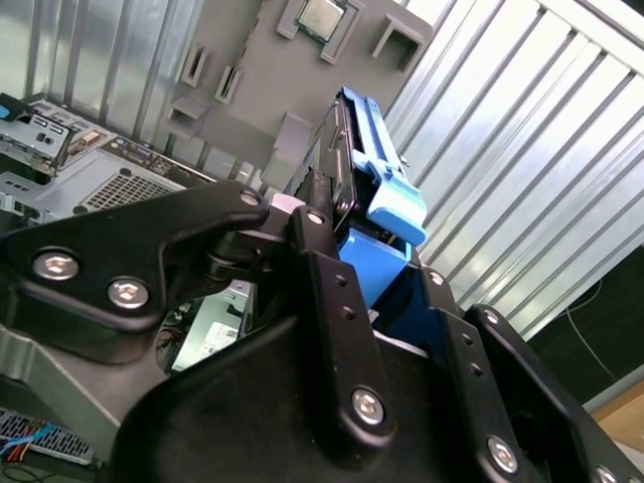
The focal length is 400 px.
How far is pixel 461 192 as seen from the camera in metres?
0.478

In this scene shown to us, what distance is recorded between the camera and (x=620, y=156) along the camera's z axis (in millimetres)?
446

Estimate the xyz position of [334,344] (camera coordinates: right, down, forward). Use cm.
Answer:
(0.2, 1.9, 7.1)

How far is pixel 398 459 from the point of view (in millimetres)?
65

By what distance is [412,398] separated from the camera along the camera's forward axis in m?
0.078

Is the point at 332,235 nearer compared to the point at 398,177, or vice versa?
the point at 332,235

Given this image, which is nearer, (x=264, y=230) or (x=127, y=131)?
(x=264, y=230)

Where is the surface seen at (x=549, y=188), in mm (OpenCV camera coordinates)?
(273, -60, 470)

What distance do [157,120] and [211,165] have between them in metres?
0.077

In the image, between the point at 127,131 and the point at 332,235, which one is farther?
the point at 127,131

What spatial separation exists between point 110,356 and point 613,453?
103mm

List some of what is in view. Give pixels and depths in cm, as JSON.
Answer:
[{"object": "disk", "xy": [374, 201], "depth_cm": 13.0}]

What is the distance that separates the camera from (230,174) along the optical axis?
0.482 meters

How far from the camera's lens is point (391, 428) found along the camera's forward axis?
0.203 feet

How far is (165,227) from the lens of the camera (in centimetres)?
8.4

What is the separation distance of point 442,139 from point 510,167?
9.0 cm

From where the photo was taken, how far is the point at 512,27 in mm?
385

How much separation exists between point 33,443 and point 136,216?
61.9cm
